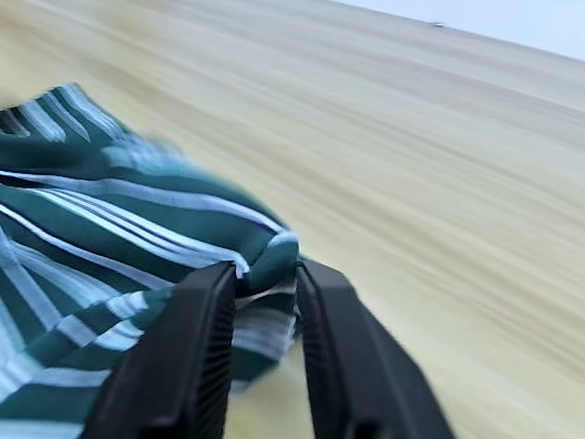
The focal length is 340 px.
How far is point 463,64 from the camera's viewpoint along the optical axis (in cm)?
48.2

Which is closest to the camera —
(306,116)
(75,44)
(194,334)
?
(194,334)

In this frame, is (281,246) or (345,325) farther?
(281,246)

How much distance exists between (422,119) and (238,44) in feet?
0.900

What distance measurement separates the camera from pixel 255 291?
100 millimetres

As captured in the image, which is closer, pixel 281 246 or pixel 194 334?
pixel 194 334

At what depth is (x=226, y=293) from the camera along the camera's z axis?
3.17 inches

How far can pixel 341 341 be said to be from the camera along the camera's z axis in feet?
0.211

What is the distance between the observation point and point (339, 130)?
306mm

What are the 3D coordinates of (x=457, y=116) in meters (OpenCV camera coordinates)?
(0.161, -0.100, 0.352)

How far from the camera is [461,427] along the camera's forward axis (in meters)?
0.128

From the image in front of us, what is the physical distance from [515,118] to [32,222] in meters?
0.419

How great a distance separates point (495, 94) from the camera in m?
0.406

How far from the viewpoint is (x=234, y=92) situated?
34.5 centimetres

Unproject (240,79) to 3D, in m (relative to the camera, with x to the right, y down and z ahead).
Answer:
(-0.057, -0.152, 0.373)

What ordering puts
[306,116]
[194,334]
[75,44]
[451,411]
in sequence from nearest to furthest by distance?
[194,334]
[451,411]
[306,116]
[75,44]

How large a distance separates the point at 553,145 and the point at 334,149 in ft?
0.671

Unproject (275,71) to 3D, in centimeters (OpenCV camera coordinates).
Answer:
(-2.1, -17.1, 40.2)

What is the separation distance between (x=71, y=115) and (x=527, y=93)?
0.471 meters

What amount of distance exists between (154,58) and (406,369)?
0.437m

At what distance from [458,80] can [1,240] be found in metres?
0.475

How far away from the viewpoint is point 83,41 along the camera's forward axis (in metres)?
0.415

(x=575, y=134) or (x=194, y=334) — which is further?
(x=575, y=134)
